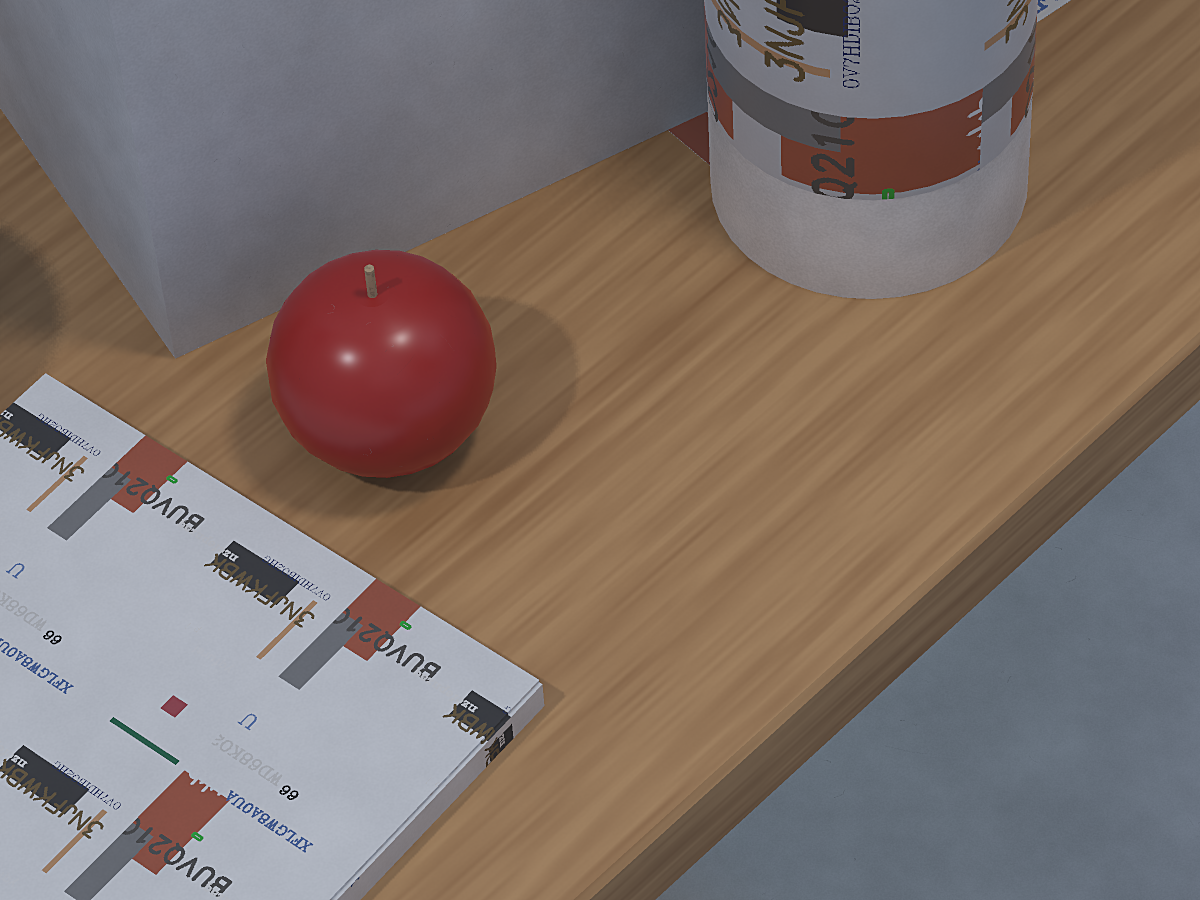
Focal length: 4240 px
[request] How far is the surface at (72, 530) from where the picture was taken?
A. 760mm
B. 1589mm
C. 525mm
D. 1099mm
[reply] D. 1099mm
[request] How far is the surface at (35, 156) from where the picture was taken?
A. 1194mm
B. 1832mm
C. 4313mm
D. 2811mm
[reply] A. 1194mm
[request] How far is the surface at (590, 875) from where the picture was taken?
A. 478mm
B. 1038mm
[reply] B. 1038mm
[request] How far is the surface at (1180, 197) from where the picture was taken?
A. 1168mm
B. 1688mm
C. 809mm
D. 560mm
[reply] A. 1168mm
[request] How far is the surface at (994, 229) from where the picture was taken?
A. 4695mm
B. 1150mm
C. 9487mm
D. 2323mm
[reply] B. 1150mm
